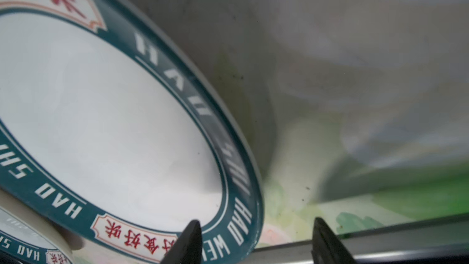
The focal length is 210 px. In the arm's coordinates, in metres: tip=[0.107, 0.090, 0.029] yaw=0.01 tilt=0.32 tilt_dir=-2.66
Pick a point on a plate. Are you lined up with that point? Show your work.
Plate: pixel (86, 115)
Where the gripper would land: (252, 221)
Offset right in the image: about -0.087 m
Offset up in the image: about 0.033 m
Image right, in the arm's axes = (cos(yaw), sin(yaw)) = (cos(0.01), sin(0.01)) = (1.000, 0.010)
Image up, in the arm's axes = (-sin(yaw), cos(yaw)) = (-0.010, 1.000)
Move = offset right * image right + offset up * image up = -0.087 * (1.000, 0.010) + 0.033 * (-0.010, 1.000) = (-0.087, 0.032) m
Goal = tip + move = (0.107, 0.090) + (-0.087, 0.032) = (0.020, 0.122) m
Distance to move = sqrt((-0.087)^2 + 0.032^2) = 0.093 m
Lined up (within 0.02 m)? 0.093 >= 0.02, so no
